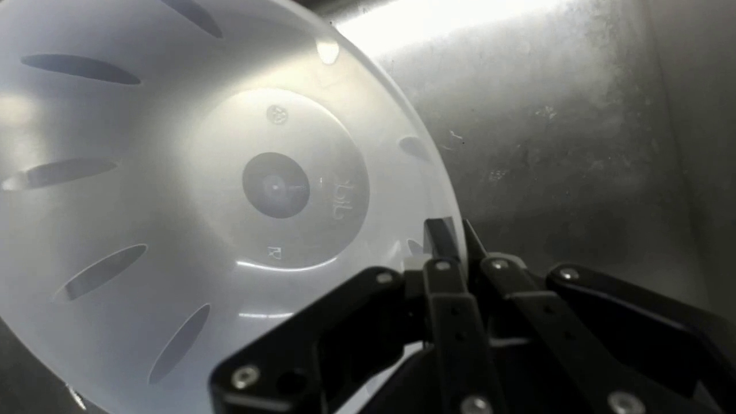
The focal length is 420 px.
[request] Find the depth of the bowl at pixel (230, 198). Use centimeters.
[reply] around 24.0 centimeters
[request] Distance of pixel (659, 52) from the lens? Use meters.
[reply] around 0.238 meters
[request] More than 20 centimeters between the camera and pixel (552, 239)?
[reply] yes
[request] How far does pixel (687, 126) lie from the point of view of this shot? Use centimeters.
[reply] around 23.6 centimeters
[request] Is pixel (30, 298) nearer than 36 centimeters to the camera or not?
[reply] yes
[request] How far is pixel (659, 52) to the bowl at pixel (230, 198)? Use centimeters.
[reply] around 25.8 centimeters
